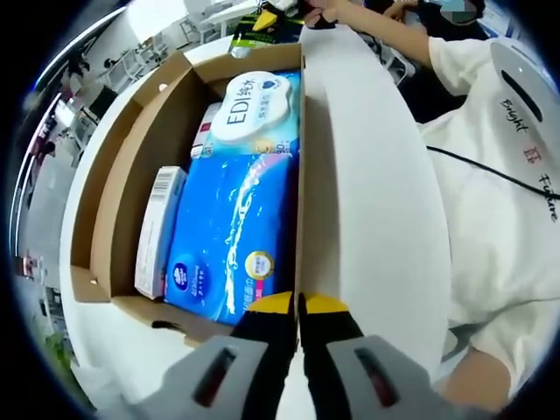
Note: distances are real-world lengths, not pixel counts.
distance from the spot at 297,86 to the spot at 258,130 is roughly 0.078 m
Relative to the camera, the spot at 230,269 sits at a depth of 0.113 m.
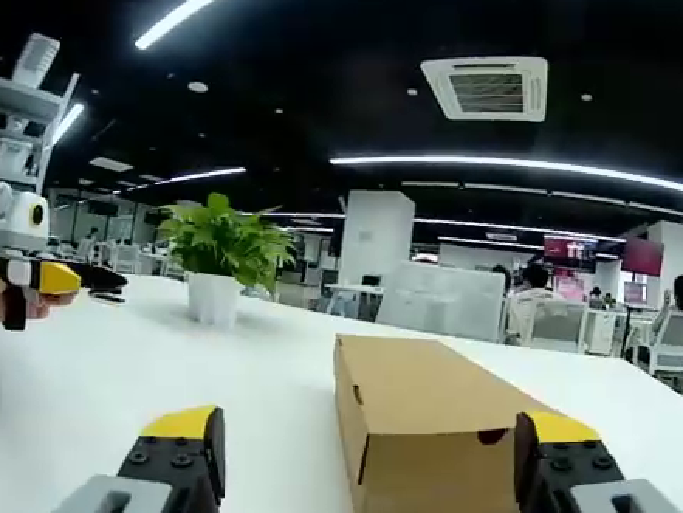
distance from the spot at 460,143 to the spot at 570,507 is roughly 3.833 m
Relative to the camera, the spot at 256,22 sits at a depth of 1.966 m.
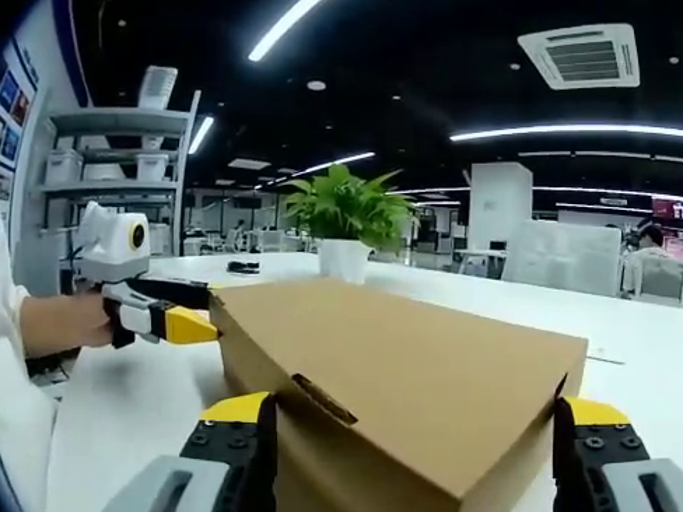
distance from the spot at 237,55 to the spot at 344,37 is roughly 1.125 m
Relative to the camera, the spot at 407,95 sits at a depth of 3.036 m.
